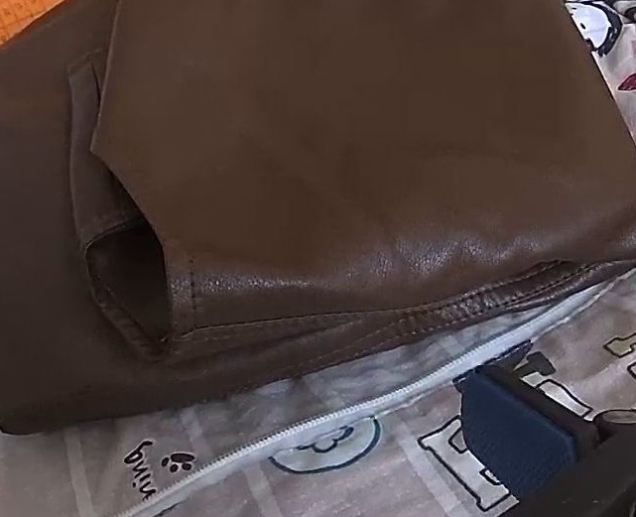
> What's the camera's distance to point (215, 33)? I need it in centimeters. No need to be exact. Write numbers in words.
Twenty-seven centimetres
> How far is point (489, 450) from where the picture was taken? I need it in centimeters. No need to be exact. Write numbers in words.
Twelve centimetres
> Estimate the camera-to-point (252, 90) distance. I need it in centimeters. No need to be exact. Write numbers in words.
Twenty-five centimetres
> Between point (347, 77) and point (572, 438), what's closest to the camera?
Point (572, 438)
